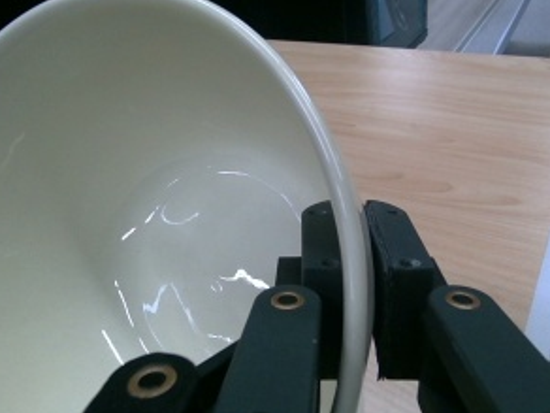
> What depth does the camera see the surface at [370, 33] at in metres? Answer in JSON.
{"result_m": 1.492}
> Answer this for the image: the surface at [29, 312] closer to the camera than the surface at [326, 246]? Answer in JSON.
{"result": false}
> From where the camera is, is the surface at [215, 244] the more distant one compared to the surface at [402, 159]? Answer in JSON.
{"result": false}
> Kindly provide the distance between the surface at [157, 129] and the surface at [38, 72]. I need it in metres. Answer in JSON.
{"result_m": 0.040}
> Which object lies further away from the lens, the surface at [38, 72] or the surface at [157, 129]? Answer in JSON.
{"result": "surface at [157, 129]"}
